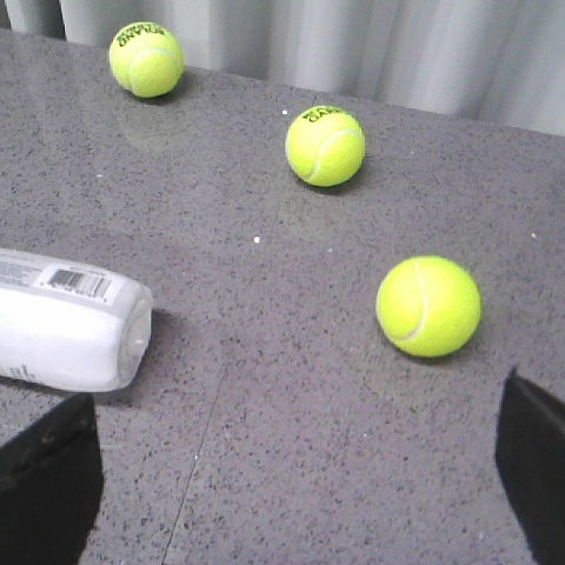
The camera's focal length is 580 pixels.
Query: How far must the end effector move forward until its tips are level with the tennis ball @ 429,308? (Unit: mm) Just the number.
Result: 232
Query: Camera view: the tennis ball @ 429,308 left or right of the gripper?
Result: right
